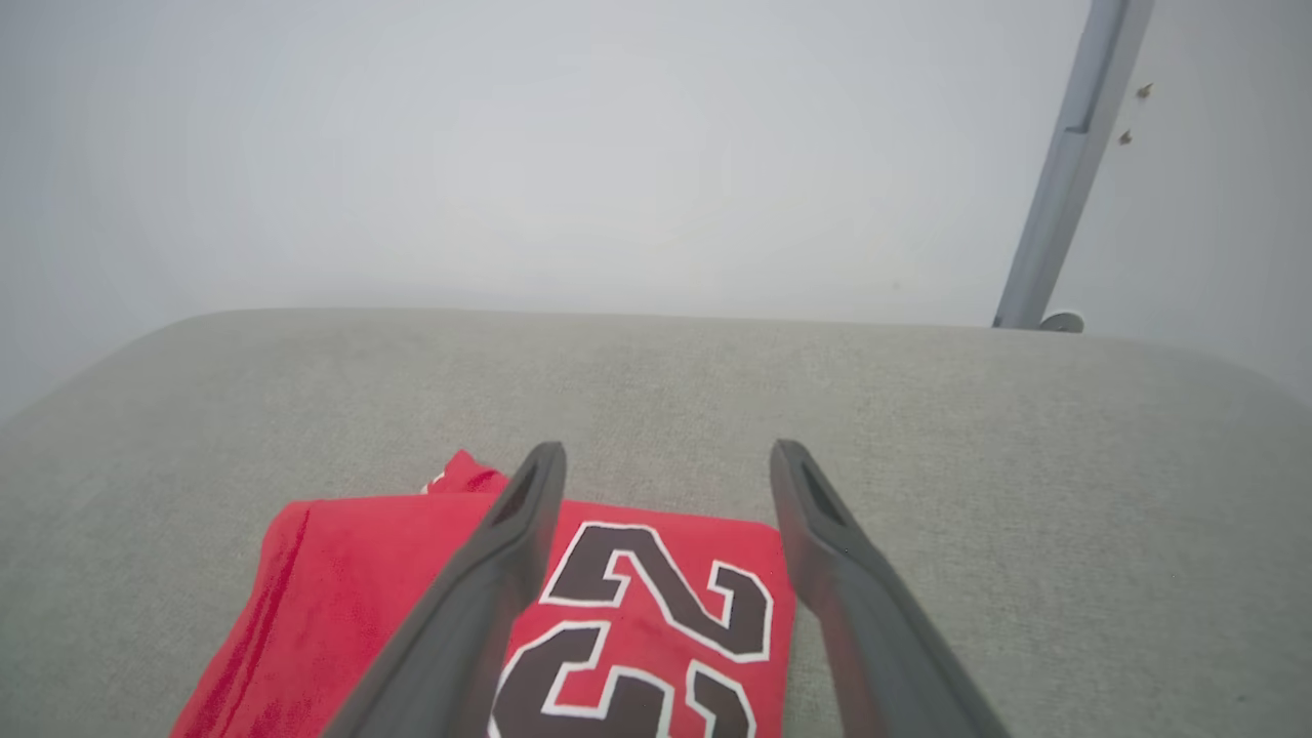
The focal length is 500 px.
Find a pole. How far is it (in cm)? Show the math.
Position in the image: (1066, 163)
Endpoints: (1046, 155), (1097, 170)
Apparent span = √((1097 - 1046)² + (170 - 155)²) = 53 px
Physical span ≈ 4.9 cm
Depth = focal length × physical span / apparent span = 500 × 4.9 / 53 = 46.2 cm
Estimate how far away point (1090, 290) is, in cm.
50.6
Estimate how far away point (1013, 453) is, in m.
0.27
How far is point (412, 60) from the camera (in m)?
0.51
